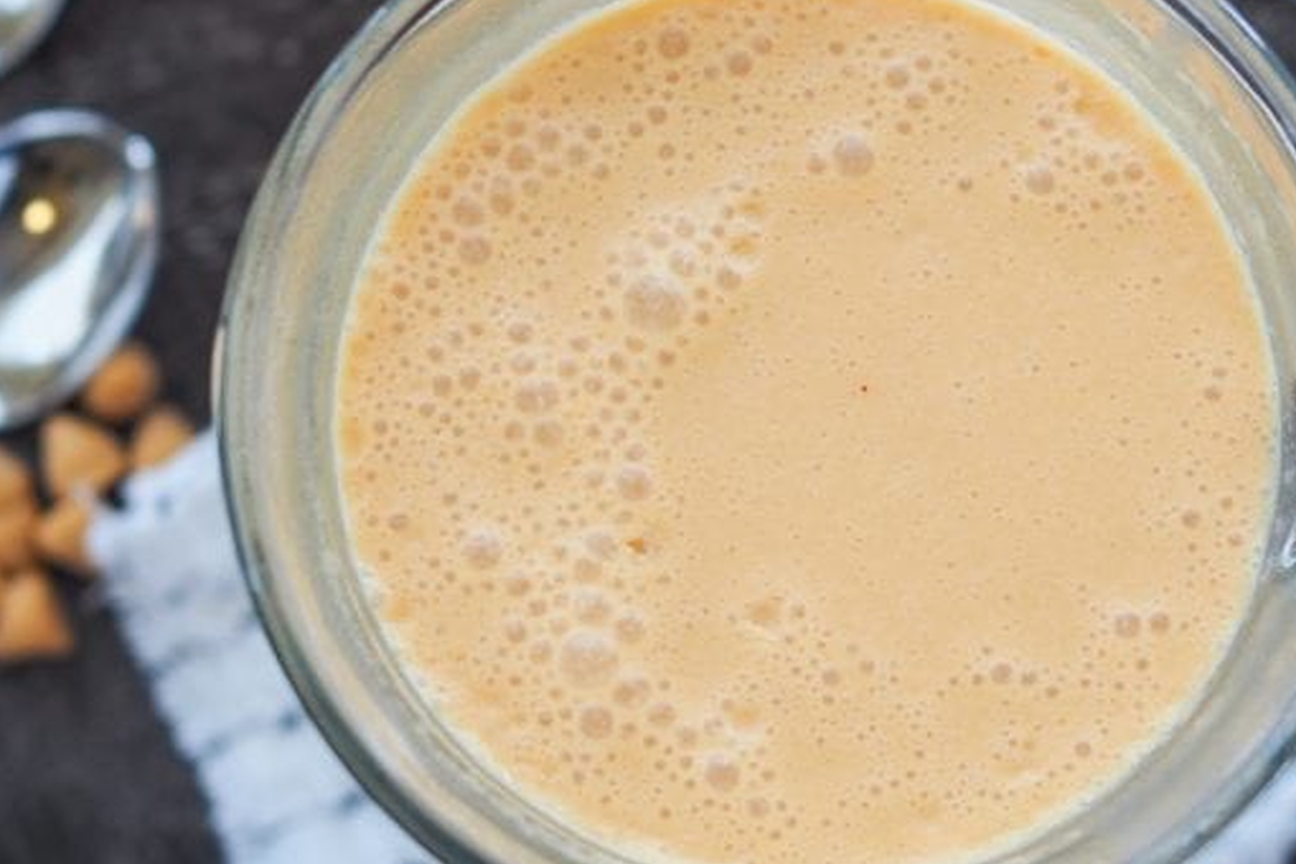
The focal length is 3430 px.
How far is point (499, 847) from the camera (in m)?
0.311
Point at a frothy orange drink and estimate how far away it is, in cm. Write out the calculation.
Location: (804, 428)
Edges: (354, 313), (1261, 542)
Size in the image = √((1261 - 354)² + (542 - 313)²) = 935 px
Real size ≈ 8.8 cm
Distance from the camera = focal length × real size / size in the image = 3430 × 8.8 / 935 = 32.3 cm
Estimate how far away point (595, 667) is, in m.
0.320
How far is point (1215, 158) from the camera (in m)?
0.331
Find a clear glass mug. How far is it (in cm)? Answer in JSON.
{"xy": [1274, 199], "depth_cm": 32.8}
